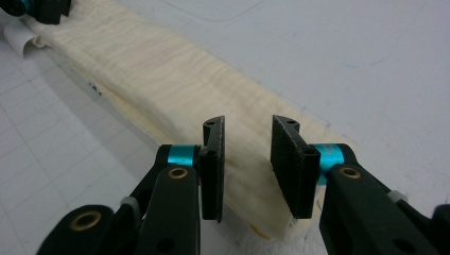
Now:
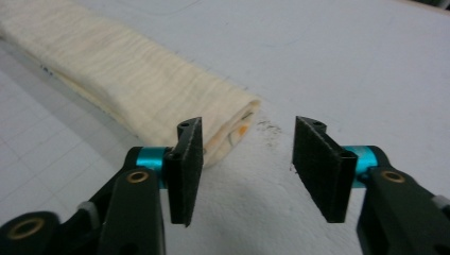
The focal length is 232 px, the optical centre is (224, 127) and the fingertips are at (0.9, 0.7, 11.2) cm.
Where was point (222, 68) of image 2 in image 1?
[295, 95]
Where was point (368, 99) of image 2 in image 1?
out of view
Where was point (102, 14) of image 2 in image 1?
[153, 20]
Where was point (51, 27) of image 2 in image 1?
[102, 35]
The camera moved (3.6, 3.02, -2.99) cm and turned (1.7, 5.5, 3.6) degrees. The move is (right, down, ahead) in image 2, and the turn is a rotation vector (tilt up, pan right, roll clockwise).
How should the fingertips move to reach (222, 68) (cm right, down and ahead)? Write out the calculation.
Same point in image 1: (295, 95)
Lens distortion: small
Without the rotation = (295, 95) rotated by (-1.7, -5.5, -3.6) degrees = (269, 99)
Parallax in x = 269 - 222 = 47 px
Pixels from centre = 269 - 224 = 45 px
Depth = (focal length · move right - pixels from centre · move ahead) / parallax = (232 · 3.6 - 45 · (-2.99)) / 47 = (835.2 - (-134.55)) / 47 = 969.75 / 47 = 20.6 cm
Right of the camera = (x - centre x) · depth / focal length = (222 - 224) · 20.6 / 232 = -0.2 cm
Down from the camera = (y - centre y) · depth / focal length = (68 - 127) · 20.6 / 232 = -5.2 cm
Offset = (right, down, depth) - fingertips = (-0.2, -5.2, 20.6) - (0.9, 0.7, 11.2) = (-1.1, -5.9, 9.4) cm
Is that point where the fingertips would close? no
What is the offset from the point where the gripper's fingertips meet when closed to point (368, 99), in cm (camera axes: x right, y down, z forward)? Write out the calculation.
Same point in image 1: out of view, so can't triangulate
Depth ≈ 18.5 cm
Right of the camera = (x - centre x) · depth / focal length = (368 - 224) · 18.5 / 232 = 11.5 cm
Down from the camera = (y - centre y) · depth / focal length = (99 - 127) · 18.5 / 232 = -2.2 cm
Offset = (right, down, depth) - fingertips = (11.5, -2.2, 18.5) - (0.9, 0.7, 11.2) = (10.6, -2.9, 7.3) cm
Is that point where the fingertips would close? no
